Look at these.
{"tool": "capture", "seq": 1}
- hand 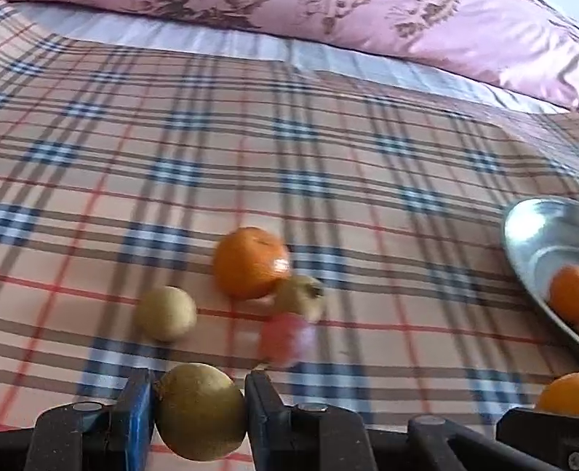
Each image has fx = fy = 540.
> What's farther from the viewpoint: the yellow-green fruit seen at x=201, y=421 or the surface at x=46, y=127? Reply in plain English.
Of the pair the yellow-green fruit seen at x=201, y=421 and the surface at x=46, y=127, the one farther out is the surface at x=46, y=127.
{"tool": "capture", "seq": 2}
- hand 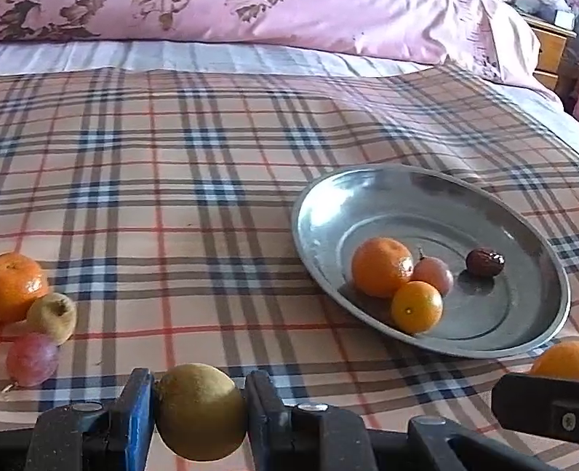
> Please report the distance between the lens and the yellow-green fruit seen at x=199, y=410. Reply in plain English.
The depth of the yellow-green fruit seen at x=199, y=410 is 12.8 cm.
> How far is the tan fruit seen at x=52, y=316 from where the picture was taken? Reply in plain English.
The tan fruit seen at x=52, y=316 appears at a camera distance of 26.6 cm.
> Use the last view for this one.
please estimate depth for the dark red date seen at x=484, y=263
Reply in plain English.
Measured from the camera, the dark red date seen at x=484, y=263 is 38.8 cm away.
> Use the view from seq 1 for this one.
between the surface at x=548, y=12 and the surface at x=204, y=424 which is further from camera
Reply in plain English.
Of the surface at x=548, y=12 and the surface at x=204, y=424, the one with the larger depth is the surface at x=548, y=12.
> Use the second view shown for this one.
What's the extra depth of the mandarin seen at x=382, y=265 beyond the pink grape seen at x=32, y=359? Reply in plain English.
Relative to the camera, the mandarin seen at x=382, y=265 is deeper than the pink grape seen at x=32, y=359 by 10.2 cm.
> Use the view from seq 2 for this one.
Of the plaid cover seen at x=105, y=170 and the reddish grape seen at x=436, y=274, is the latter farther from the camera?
nope
